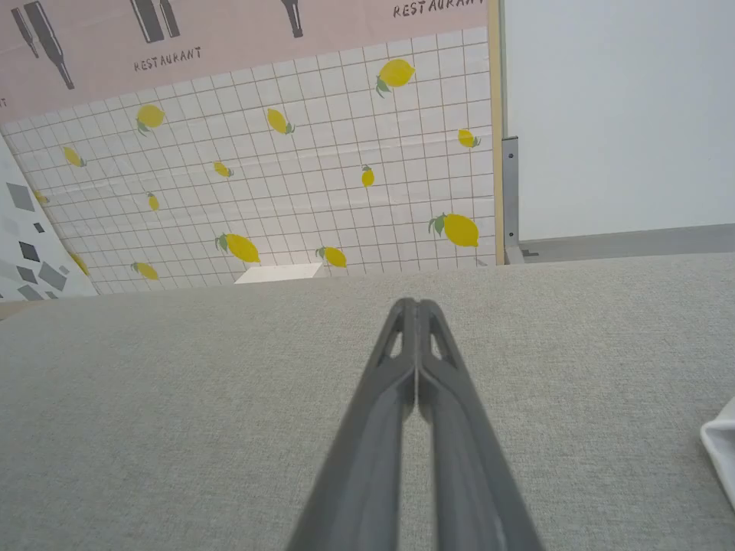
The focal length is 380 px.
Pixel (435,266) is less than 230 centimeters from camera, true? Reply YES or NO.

YES

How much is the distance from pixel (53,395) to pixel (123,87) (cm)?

84 centimeters

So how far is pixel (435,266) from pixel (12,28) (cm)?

115 centimeters

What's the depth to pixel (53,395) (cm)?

35 centimeters

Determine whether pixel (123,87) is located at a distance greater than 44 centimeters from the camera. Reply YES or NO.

YES

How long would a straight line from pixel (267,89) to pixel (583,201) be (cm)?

84 centimeters

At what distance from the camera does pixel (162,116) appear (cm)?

93 centimeters

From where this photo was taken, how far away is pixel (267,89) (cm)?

85 centimeters

